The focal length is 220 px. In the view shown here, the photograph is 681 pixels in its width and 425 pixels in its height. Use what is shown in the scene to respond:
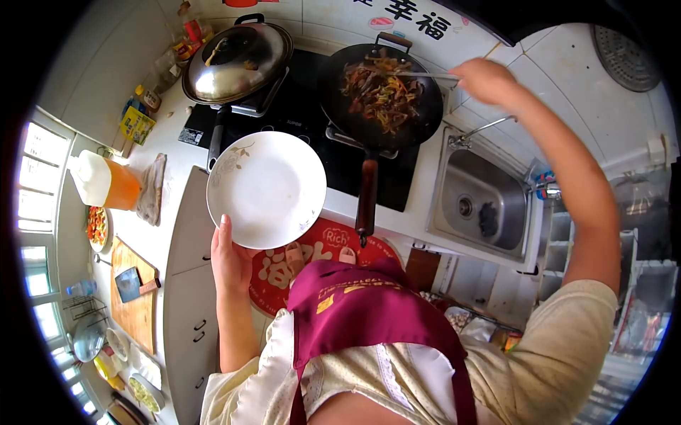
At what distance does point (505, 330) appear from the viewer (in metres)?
0.64

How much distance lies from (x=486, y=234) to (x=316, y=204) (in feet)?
2.70

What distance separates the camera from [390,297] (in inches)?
10.91

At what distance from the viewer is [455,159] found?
80.6cm

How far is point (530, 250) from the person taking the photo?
0.67m

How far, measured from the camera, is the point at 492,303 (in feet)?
3.09

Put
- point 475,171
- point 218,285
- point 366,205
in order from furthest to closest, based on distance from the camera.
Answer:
point 475,171, point 366,205, point 218,285

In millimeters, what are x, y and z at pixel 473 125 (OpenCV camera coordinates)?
(413, -296, 629)

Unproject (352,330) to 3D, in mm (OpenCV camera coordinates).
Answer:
(-2, 148, 243)

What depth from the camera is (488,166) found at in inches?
29.83

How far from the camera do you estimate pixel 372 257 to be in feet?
4.50

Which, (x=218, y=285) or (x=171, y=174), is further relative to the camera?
(x=171, y=174)

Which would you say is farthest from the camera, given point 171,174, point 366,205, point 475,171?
point 475,171

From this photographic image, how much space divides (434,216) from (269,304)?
111.7 cm

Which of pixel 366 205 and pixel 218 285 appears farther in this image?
pixel 366 205

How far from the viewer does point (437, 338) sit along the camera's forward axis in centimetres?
20.7

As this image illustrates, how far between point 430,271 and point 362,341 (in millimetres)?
1328

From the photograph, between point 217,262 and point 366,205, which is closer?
point 217,262

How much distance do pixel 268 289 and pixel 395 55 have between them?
4.490 ft

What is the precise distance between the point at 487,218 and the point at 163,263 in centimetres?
122.6

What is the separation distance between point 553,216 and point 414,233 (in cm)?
69.9

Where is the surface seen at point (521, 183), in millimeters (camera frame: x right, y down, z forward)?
(700, -116, 709)

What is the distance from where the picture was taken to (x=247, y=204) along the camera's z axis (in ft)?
1.12
